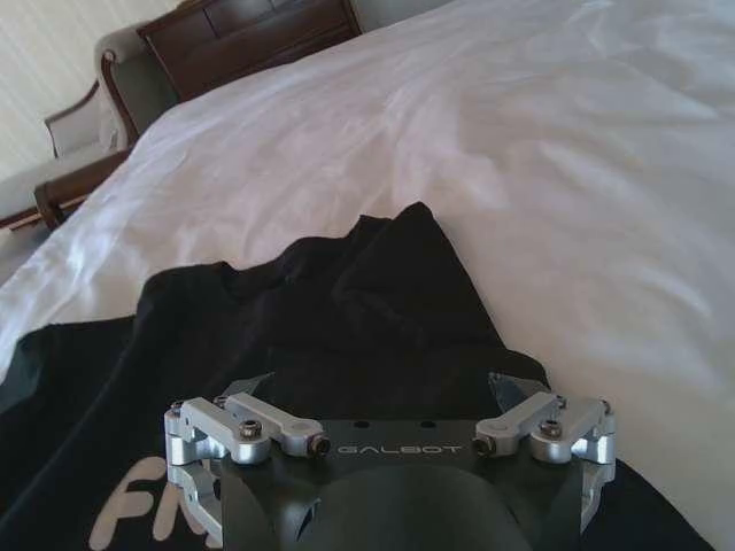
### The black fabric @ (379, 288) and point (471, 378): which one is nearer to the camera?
Point (471, 378).

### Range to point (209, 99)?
45.2 inches.

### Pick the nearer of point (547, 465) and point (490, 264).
Point (547, 465).

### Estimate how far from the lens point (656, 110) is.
14.6 inches.

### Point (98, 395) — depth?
13.3 inches.

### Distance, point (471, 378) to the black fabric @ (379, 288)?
3.9 inches.

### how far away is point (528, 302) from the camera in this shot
10.8 inches.

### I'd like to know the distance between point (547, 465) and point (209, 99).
48.5 inches.

